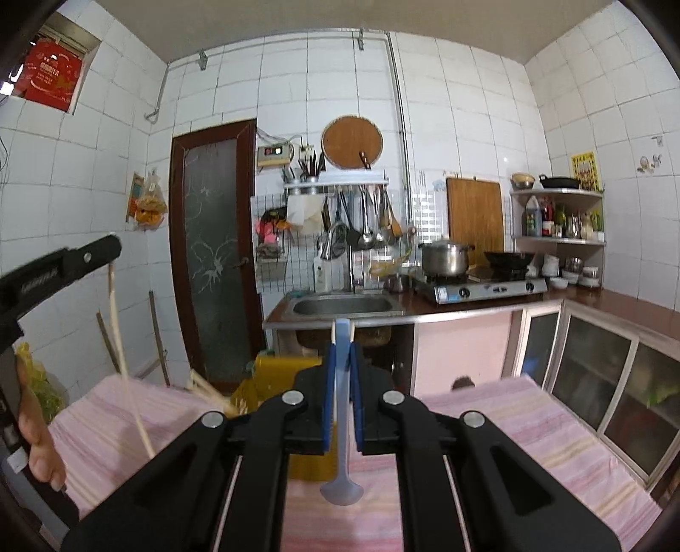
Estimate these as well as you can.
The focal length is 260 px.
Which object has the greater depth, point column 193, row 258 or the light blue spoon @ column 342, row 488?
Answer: Point column 193, row 258 is the more distant one.
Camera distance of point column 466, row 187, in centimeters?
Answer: The camera is 150.2 centimeters from point column 466, row 187.
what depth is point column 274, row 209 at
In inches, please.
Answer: About 55.5 inches.
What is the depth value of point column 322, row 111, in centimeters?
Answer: 141.6 centimeters.
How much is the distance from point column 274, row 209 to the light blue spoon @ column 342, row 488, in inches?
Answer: It comes to 56.8 inches.
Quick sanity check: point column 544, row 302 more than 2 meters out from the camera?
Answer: no
